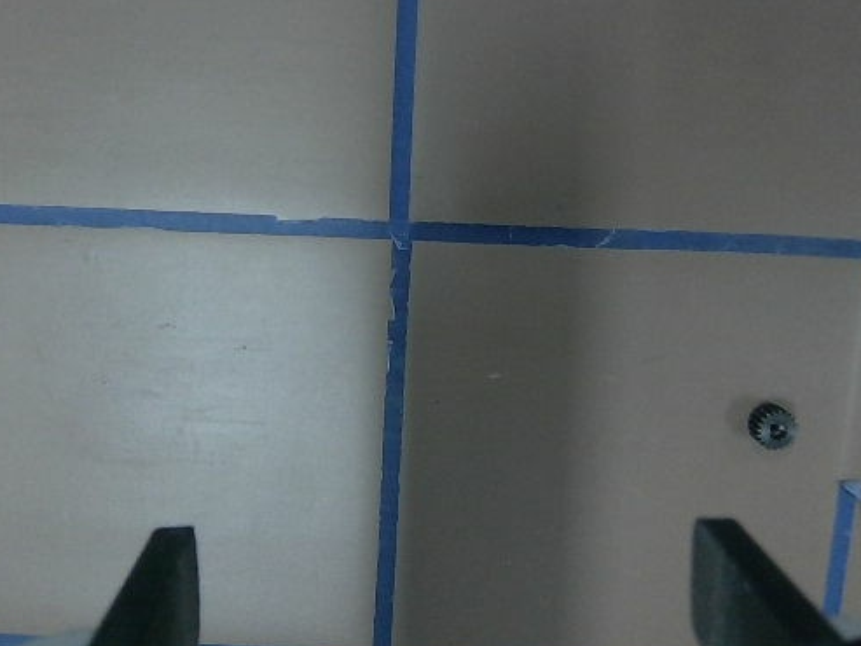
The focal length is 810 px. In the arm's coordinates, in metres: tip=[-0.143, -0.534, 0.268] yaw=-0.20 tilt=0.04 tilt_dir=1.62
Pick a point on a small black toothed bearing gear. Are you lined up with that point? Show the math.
Small black toothed bearing gear: pixel (774, 428)
Spot straight below the gripper: (409, 321)
Offset right in the image ~ 0.186 m
Offset up in the image ~ -0.058 m
Image right, in the arm's axes = (cos(yaw), sin(yaw)) = (cos(-0.20), sin(-0.20)) = (0.980, -0.199)
Image up, in the arm's axes = (-sin(yaw), cos(yaw)) = (0.199, 0.980)
Move = offset right * image right + offset up * image up = 0.186 * (0.980, -0.199) + (-0.058) * (0.199, 0.980) = (0.171, -0.094) m
Goal = tip + move = (-0.143, -0.534) + (0.171, -0.094) = (0.028, -0.628) m
Distance to move = sqrt(0.171**2 + (-0.094)**2) = 0.195 m
Lined up (within 0.02 m)? 0.195 >= 0.02, so no
